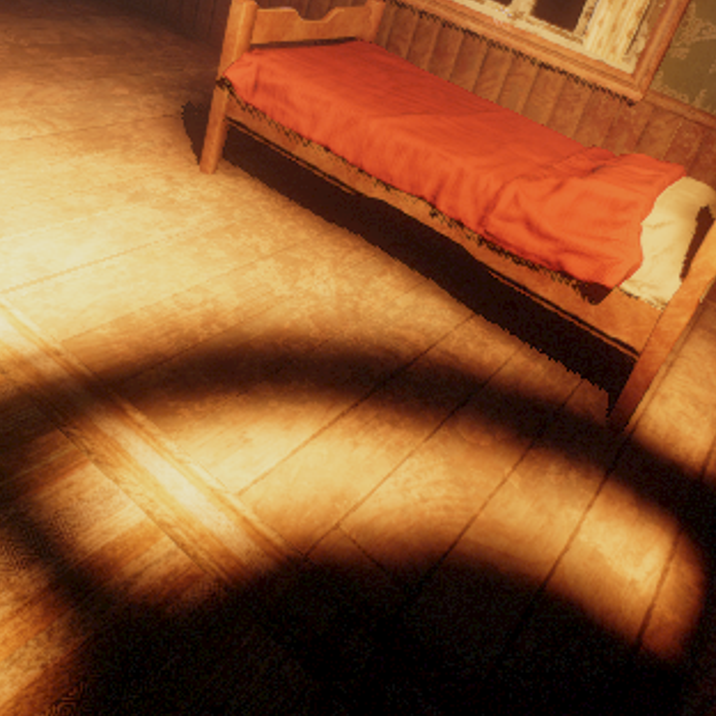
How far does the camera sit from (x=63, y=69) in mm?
3802

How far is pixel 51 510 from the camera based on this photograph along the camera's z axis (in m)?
1.76

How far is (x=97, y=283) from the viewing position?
2.49 meters

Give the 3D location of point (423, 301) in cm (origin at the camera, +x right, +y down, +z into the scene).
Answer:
(27, -24, 297)

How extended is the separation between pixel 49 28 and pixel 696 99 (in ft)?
12.2

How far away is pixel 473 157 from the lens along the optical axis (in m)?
2.65

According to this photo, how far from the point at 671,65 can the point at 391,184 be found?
5.44ft

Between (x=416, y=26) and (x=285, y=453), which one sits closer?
(x=285, y=453)

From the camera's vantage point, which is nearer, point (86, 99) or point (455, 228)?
point (455, 228)

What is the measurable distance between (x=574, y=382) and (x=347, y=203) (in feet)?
4.50

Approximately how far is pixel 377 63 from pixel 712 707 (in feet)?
9.31

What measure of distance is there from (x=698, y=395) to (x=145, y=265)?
7.25 feet

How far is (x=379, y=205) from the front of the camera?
3561mm

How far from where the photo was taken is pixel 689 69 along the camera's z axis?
3.28 meters

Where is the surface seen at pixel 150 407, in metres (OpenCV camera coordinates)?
(-0.59, 0.12, 2.14)

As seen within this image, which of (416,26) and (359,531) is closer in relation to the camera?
(359,531)

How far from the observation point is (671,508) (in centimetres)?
243

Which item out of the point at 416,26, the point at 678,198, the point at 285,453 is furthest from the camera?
the point at 416,26

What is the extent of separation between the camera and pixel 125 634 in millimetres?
1614

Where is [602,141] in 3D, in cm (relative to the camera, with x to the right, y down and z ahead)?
(125, -112, 360)

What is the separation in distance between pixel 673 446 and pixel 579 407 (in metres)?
0.35

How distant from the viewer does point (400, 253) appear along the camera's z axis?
3235 millimetres

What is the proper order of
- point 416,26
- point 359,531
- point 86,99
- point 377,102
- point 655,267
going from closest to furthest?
point 359,531, point 655,267, point 377,102, point 86,99, point 416,26
